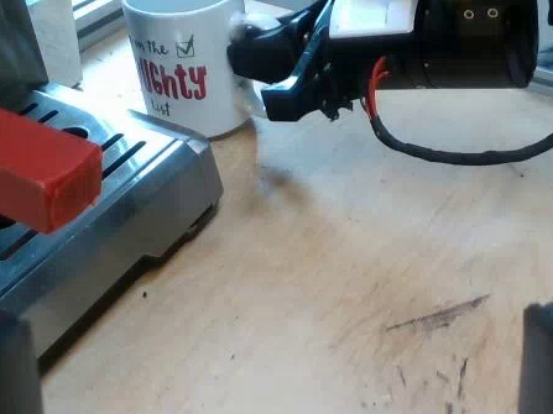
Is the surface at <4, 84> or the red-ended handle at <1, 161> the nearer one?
red-ended handle at <1, 161>
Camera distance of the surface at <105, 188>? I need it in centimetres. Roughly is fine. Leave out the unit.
39
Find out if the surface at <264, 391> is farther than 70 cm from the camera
no
